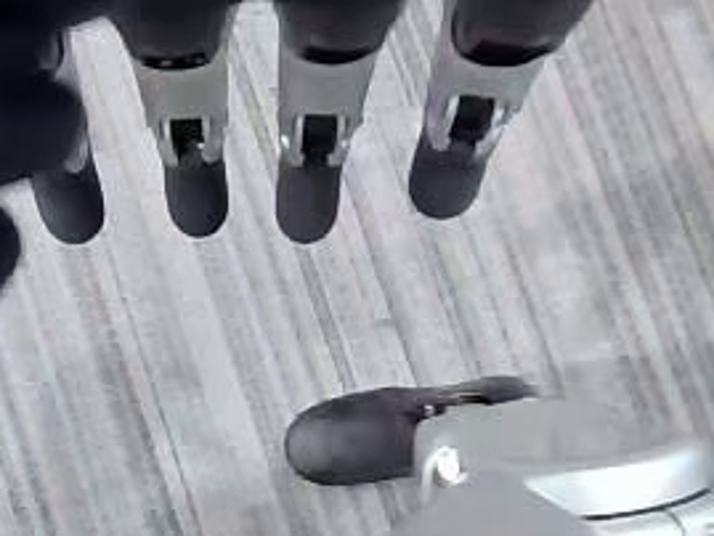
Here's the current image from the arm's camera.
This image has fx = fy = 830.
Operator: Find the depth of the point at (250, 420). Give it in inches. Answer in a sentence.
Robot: The point at (250, 420) sits about 24.4 in away.
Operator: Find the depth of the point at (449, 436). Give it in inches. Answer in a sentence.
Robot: The point at (449, 436) sits about 15.5 in away.
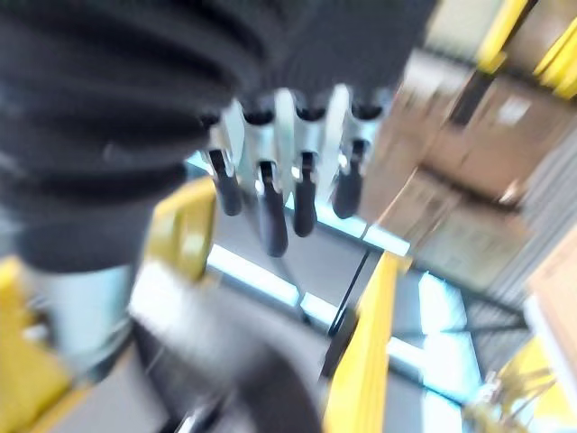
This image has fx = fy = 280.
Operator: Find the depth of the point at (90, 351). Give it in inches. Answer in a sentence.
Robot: The point at (90, 351) sits about 6.7 in away.
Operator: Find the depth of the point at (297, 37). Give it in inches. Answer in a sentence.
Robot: The point at (297, 37) sits about 2.6 in away.
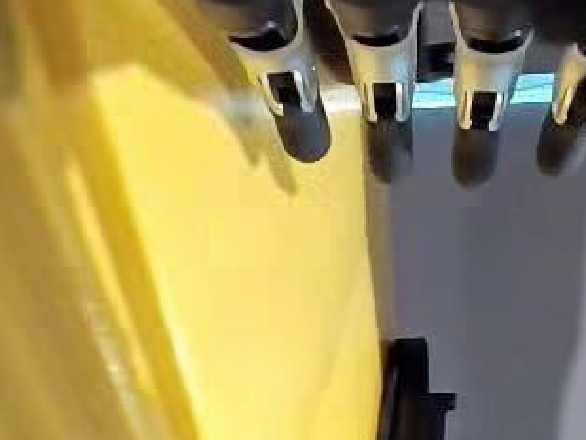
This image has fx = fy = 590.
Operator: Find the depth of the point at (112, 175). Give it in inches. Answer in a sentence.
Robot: The point at (112, 175) sits about 3.7 in away.
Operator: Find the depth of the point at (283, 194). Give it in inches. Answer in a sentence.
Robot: The point at (283, 194) sits about 6.9 in away.
